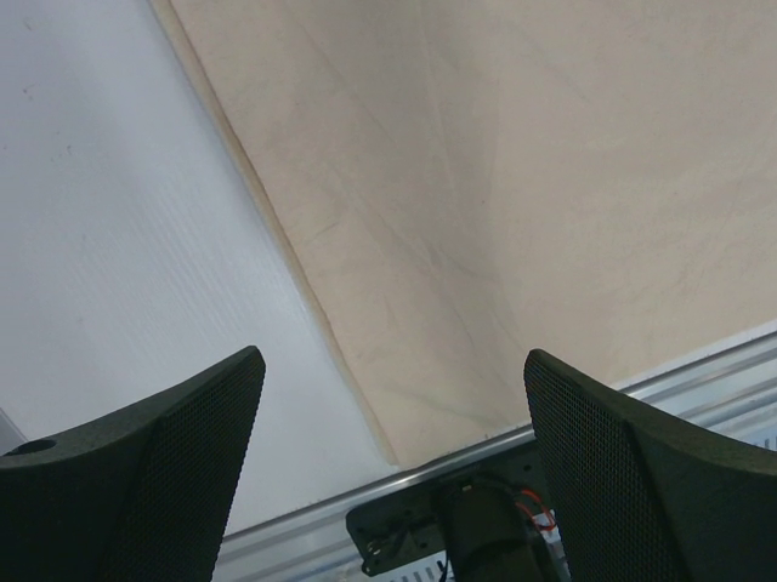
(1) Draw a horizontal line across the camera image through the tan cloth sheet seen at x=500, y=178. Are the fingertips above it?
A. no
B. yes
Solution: A
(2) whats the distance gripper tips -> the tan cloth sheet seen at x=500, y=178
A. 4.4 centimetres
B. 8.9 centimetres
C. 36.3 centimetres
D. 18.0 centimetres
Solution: D
